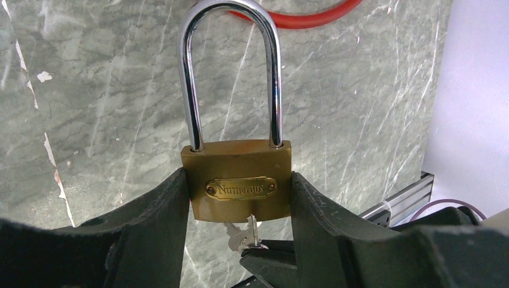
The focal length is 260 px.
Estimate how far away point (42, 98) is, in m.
0.169
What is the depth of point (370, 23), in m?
0.336
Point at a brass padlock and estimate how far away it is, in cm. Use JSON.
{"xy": [237, 170], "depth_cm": 13.2}
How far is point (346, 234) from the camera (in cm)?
6.2
